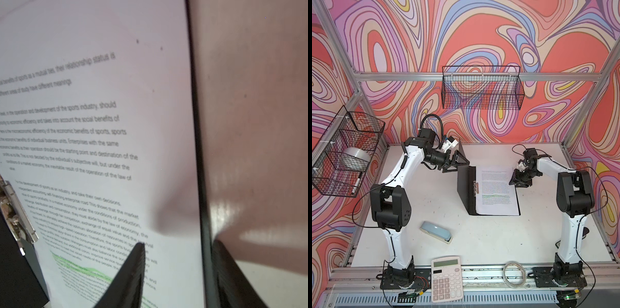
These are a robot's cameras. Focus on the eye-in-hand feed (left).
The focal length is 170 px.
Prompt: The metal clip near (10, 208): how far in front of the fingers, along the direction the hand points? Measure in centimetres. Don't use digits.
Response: Nine centimetres.

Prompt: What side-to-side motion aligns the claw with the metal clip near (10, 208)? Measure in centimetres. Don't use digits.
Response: Left eighteen centimetres.

